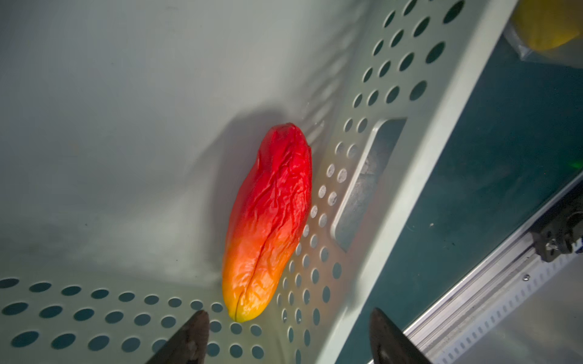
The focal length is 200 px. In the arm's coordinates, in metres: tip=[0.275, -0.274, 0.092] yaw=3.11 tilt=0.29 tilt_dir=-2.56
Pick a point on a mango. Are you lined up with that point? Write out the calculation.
Mango: at (268, 221)
Going straight down, the gripper lands at: (274, 265)
Offset right in the picture ≈ -0.003 m
Offset up in the picture ≈ 0.028 m
Picture right, in the arm's axes = (cos(yaw), sin(yaw)) = (cos(3.11), sin(3.11)) = (-1.000, 0.032)
Picture up, in the arm's axes = (-sin(yaw), cos(yaw)) = (-0.032, -1.000)
Move = offset right * picture right + offset up * picture up = -0.003 * (-1.000, 0.032) + 0.028 * (-0.032, -1.000) = (0.002, -0.028) m
Goal = tip + move = (0.275, -0.274) + (0.002, -0.028) = (0.277, -0.302) m
Distance to move = sqrt(0.002^2 + (-0.028)^2) = 0.028 m
Lined up (within 0.02 m)? 0.028 >= 0.02, so no
